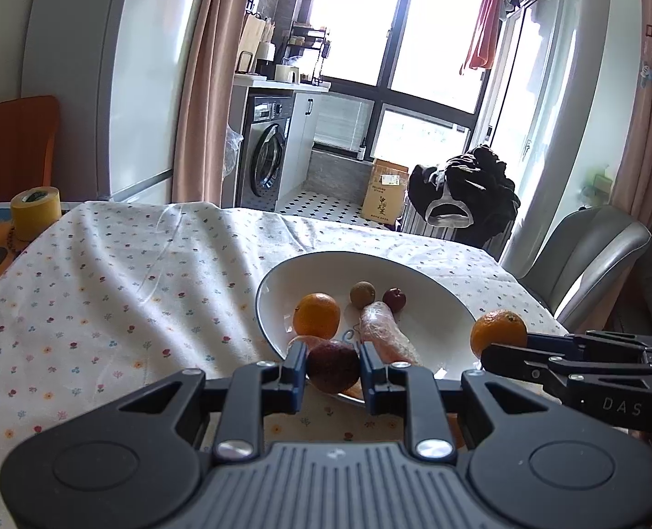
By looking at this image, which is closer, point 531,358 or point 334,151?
point 531,358

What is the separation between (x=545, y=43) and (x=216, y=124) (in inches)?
74.22

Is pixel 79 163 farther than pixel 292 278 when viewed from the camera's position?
Yes

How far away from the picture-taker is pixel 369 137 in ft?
8.924

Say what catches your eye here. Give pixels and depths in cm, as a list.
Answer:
- flowered cloth (123,284): 29.3 cm
- dark reddish-brown fruit (333,365): 13.1 cm

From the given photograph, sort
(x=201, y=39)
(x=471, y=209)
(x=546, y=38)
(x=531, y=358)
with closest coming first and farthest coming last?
(x=531, y=358) < (x=201, y=39) < (x=471, y=209) < (x=546, y=38)

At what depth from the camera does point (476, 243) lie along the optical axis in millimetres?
1206

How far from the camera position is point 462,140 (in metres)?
2.541

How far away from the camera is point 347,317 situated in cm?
33.0

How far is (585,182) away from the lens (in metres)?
1.053

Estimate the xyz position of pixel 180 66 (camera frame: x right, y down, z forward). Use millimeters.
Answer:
(-487, -659, 915)

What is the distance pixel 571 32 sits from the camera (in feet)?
3.181

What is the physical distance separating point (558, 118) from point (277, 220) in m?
1.188

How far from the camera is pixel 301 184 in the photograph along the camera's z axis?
108.42 inches

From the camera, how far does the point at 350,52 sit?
96.50 inches

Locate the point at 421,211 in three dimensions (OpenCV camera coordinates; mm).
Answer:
(366, -202, 1258)

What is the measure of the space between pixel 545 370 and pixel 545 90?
5.414 feet

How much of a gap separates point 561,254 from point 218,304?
124.5 centimetres
